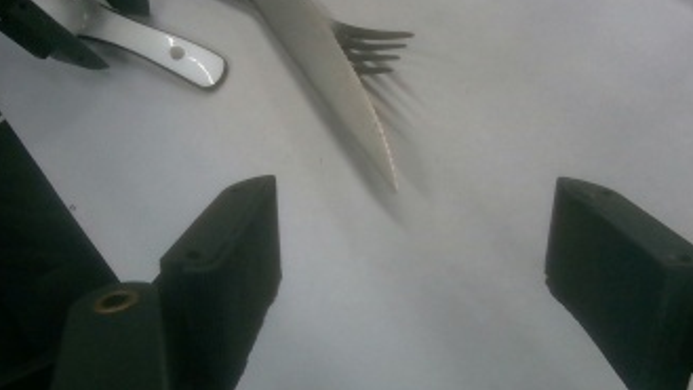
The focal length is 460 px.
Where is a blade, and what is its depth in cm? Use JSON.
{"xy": [300, 26], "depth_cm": 19.0}
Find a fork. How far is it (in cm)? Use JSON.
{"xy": [365, 43], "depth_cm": 19.8}
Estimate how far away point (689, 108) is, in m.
0.175
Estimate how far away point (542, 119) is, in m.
0.181
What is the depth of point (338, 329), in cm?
16.8
